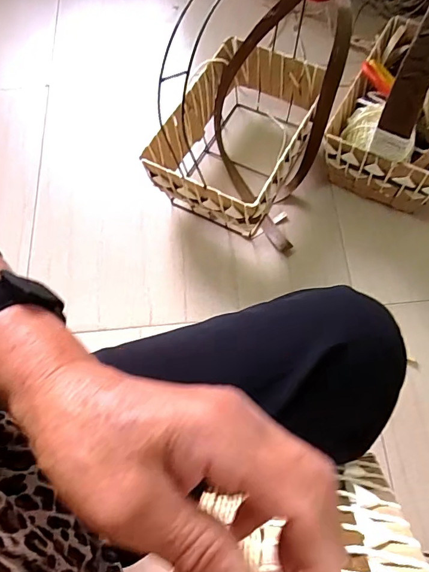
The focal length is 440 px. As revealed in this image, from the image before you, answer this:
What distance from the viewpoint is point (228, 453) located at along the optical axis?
0.16 m

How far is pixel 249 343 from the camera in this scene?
0.34 meters

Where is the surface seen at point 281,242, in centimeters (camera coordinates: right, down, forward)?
(13.0, -8.3, 83.1)

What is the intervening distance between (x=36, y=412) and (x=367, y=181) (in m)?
0.75

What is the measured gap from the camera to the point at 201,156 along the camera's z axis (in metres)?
0.93

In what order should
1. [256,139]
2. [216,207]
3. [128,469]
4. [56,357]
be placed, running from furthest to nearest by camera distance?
[256,139] > [216,207] > [56,357] > [128,469]

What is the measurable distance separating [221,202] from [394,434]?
474mm

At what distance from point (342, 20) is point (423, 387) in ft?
1.93

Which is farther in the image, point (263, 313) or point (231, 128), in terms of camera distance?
point (231, 128)

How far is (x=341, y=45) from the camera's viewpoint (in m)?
0.65

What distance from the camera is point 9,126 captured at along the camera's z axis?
1.08 metres

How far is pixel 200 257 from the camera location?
0.85 meters

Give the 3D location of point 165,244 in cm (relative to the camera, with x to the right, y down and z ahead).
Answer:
(-9.5, -8.3, 86.8)

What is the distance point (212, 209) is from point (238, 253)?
11.3 centimetres

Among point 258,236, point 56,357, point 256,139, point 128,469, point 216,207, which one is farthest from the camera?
point 256,139

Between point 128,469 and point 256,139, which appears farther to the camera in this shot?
point 256,139

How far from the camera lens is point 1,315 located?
216mm

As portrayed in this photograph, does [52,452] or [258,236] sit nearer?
[52,452]

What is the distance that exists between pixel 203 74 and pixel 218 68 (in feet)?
0.11

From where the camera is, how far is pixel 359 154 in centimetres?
74.5

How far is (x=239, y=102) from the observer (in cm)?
96.6

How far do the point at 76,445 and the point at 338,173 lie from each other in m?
0.78

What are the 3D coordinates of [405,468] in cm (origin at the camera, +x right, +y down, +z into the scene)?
(30.0, 28.7, 67.2)
